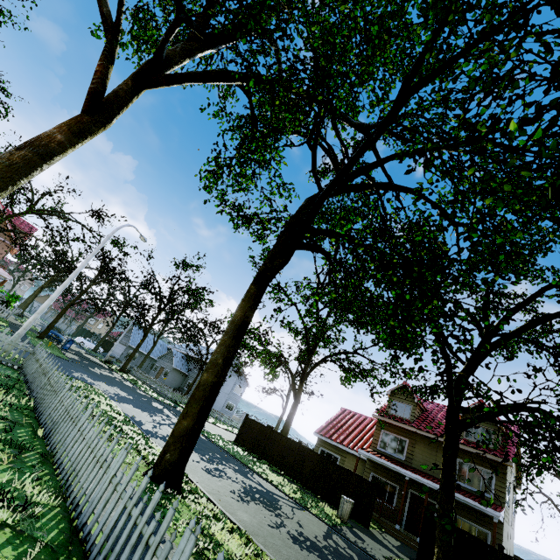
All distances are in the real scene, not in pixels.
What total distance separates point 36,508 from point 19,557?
101 centimetres

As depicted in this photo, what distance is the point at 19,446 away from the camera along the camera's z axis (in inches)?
198

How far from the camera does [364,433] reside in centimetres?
2397

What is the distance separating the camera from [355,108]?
736 inches

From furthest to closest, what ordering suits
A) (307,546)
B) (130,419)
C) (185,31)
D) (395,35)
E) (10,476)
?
(185,31)
(130,419)
(395,35)
(307,546)
(10,476)

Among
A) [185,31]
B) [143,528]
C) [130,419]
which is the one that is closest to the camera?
[143,528]

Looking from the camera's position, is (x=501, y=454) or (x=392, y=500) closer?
(x=501, y=454)

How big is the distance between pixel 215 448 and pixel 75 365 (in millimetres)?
12526

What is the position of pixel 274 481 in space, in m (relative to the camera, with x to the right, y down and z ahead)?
(-0.30, 10.64, 14.77)

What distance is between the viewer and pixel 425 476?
17484 millimetres

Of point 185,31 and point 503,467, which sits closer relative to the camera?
point 503,467

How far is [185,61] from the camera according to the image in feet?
45.4

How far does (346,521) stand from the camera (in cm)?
1348

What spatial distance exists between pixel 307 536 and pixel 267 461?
478 inches

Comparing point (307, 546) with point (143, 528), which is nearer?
point (143, 528)

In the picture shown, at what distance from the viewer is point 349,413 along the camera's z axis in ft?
89.8

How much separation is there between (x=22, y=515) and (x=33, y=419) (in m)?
4.25

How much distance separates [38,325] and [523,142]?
57.8m

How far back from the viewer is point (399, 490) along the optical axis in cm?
1880

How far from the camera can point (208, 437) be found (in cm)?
1878

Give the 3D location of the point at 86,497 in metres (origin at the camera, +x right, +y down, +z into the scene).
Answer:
(-2.83, 3.17, 4.09)

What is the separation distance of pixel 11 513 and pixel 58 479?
1.46 metres

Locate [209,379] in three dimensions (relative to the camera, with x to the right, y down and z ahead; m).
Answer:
(-2.05, 2.89, 8.16)
